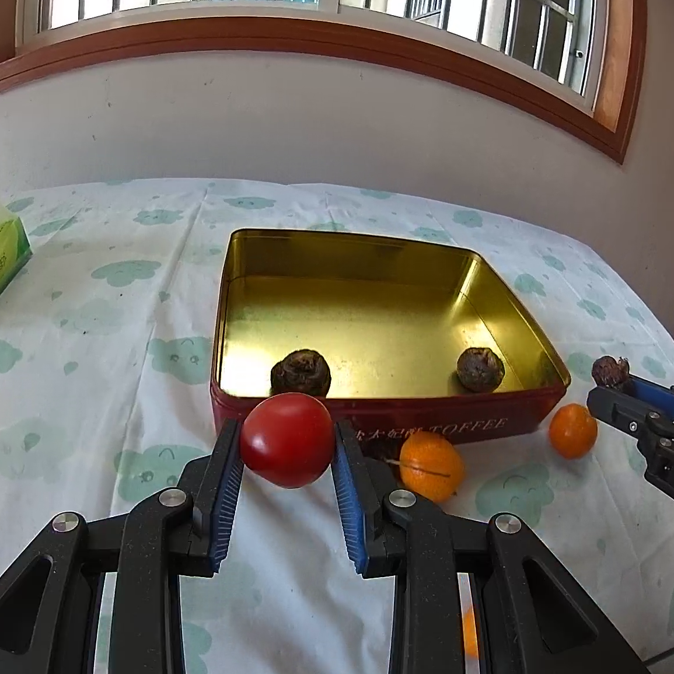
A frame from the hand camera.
With focus locked on the red tomato at pixel (x=288, y=435), does the dark wrinkled fruit at pixel (x=301, y=372) sit behind the focus or in front of the focus?
=> Behind the focus.
Suppose someone insists the red tomato at pixel (x=288, y=435) is not farther from the camera than the dark wrinkled fruit at pixel (x=301, y=372). Are they wrong or right?
=> Right.
